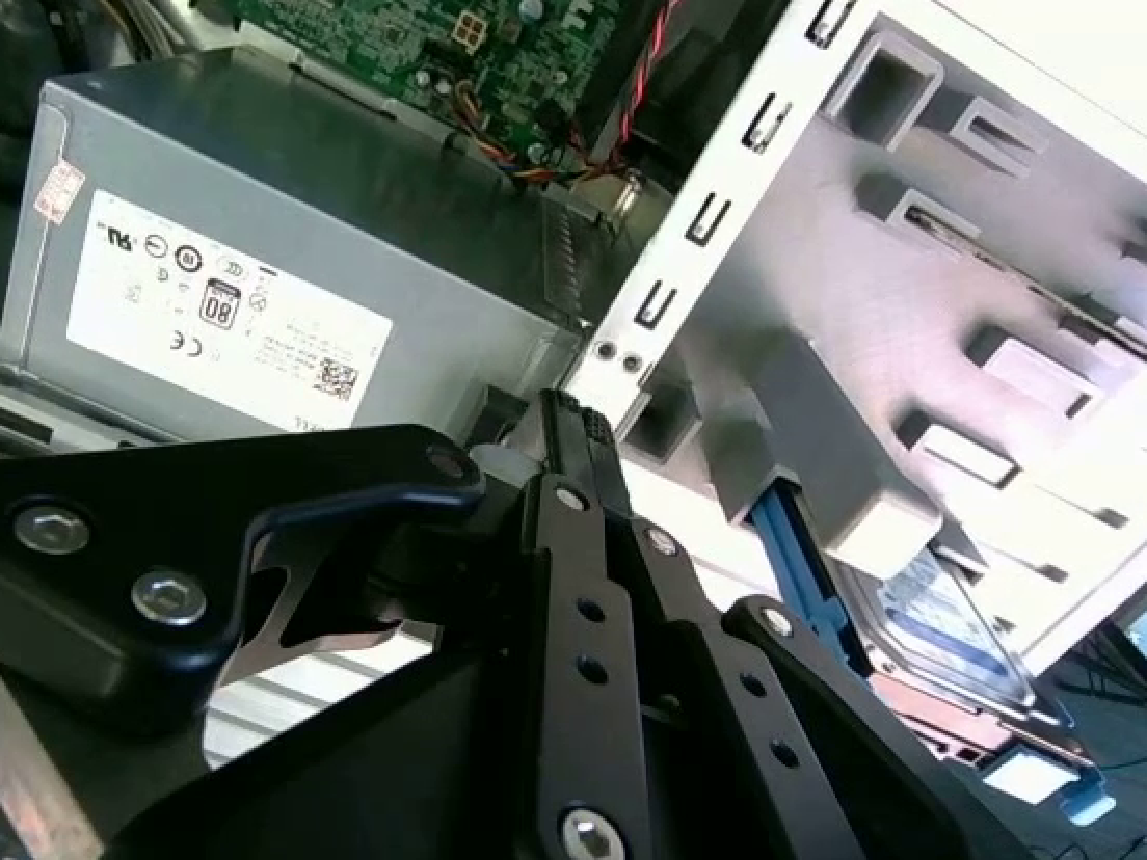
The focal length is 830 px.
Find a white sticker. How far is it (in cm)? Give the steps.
Location: (173, 302)
Edge pixels: (82, 264), (367, 386)
Apparent size = sqrt((367 - 82)^2 + (386 - 264)^2) = 310 px
Physical size ≈ 7.7 cm
Distance = focal length * physical size / apparent size = 830 * 7.7 / 310 = 20.6 cm
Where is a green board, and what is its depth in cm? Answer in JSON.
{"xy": [541, 61], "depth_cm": 30.0}
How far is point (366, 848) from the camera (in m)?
0.06
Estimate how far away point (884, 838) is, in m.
0.09
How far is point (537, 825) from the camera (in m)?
0.06
